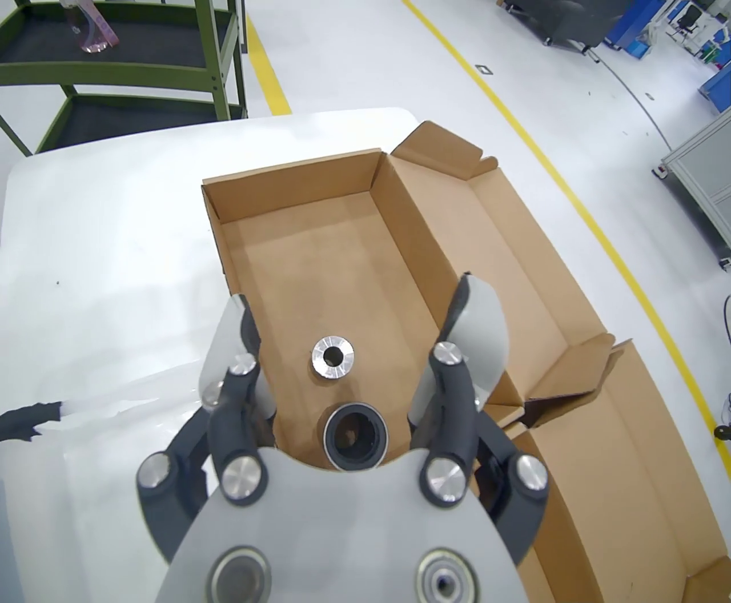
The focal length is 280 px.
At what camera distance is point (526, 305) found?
345mm

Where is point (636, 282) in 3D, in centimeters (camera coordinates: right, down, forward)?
(138.1, -4.3, 122.8)

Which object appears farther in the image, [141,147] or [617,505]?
[141,147]

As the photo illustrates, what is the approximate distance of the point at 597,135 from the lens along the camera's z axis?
1.692 metres

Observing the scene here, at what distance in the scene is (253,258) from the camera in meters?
0.313

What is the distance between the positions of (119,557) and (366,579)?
30.9 centimetres

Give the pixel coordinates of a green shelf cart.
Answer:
(113, 58)

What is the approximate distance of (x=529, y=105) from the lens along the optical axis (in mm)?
1661

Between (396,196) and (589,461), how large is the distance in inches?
13.66

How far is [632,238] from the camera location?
134.6 cm

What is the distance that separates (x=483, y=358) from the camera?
3.45 inches

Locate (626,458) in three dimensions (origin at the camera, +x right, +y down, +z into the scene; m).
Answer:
(0.322, 0.198, 0.288)

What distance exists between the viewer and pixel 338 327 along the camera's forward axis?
0.301m

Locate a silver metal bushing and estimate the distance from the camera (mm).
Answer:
(333, 357), 266 mm

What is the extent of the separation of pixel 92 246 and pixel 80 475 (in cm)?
23.2

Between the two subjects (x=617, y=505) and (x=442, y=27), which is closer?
(x=617, y=505)

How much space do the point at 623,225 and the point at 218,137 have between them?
6.359 ft

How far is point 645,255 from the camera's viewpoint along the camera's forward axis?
1316mm

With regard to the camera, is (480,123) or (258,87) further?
(480,123)
